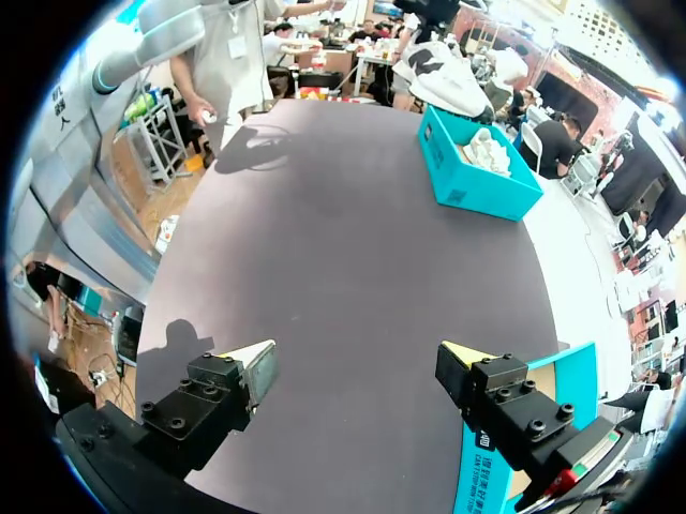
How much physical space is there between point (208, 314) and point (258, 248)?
16.2 centimetres

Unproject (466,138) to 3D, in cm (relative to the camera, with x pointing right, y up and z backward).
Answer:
(40.8, 47.2, -68.8)

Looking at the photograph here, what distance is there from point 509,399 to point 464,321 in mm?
385

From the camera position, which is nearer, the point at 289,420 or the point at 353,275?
the point at 289,420

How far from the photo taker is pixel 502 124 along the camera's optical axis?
3.213 metres

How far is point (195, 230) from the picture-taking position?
41.2cm

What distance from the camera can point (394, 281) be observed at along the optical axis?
1.378 ft

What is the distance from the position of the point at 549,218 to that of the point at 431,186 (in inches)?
21.90

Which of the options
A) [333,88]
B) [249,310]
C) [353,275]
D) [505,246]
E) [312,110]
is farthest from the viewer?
[333,88]

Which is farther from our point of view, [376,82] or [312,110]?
[376,82]

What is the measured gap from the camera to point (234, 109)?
647 millimetres

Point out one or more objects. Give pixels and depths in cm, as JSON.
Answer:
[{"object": "box", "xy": [477, 177], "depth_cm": 44.3}, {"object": "shoe", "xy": [445, 81], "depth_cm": 23.3}]

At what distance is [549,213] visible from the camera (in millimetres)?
659

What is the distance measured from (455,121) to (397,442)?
3.013 feet

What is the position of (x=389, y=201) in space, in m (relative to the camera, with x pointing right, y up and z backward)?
(0.073, 0.145, -0.516)

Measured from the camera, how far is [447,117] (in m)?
0.626

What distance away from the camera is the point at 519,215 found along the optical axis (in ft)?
1.765

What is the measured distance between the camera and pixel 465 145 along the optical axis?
0.713 m
